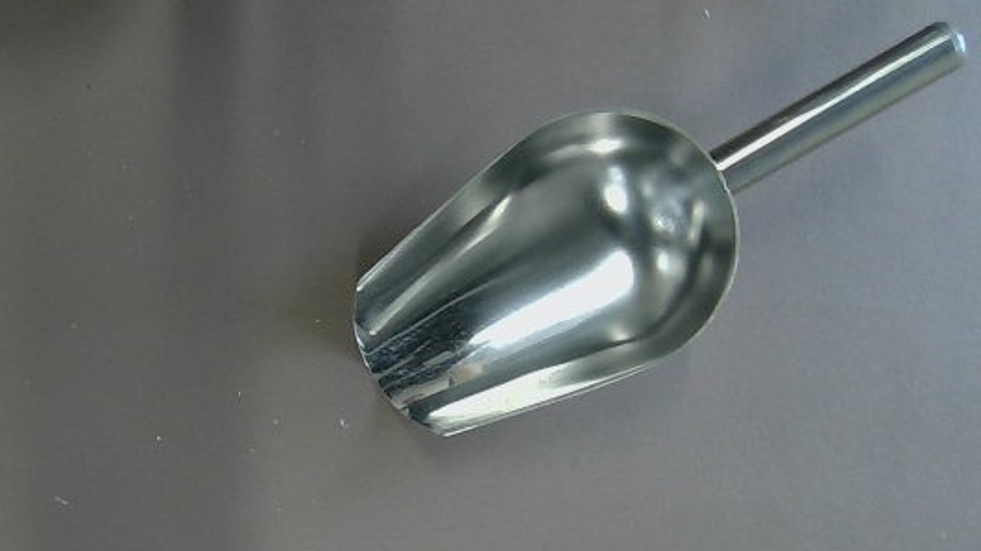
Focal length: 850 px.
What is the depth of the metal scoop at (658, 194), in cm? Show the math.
Actual size ≈ 8.0 cm
Opposite edges: (605, 114), (724, 292)
Size in pixels = √((724 − 605)² + (292 − 114)²) = 214 px
Distance from the camera = focal length × actual size / size in pixels = 850 × 8.0 / 214 = 31.8 cm
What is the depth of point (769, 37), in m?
0.35
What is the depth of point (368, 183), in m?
0.35
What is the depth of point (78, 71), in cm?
34.4
